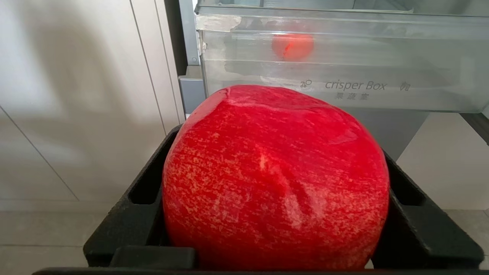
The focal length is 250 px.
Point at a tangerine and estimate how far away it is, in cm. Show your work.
Position in the image: (292, 46)
Edges: (271, 46), (312, 48)
Apparent size = √((312 - 271)² + (48 - 46)²) = 41 px
Actual size ≈ 5.5 cm
Depth = focal length × actual size / apparent size = 250 × 5.5 / 41 = 33.5 cm
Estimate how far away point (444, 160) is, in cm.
86.5
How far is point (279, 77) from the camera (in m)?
0.357
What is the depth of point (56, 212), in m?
1.137
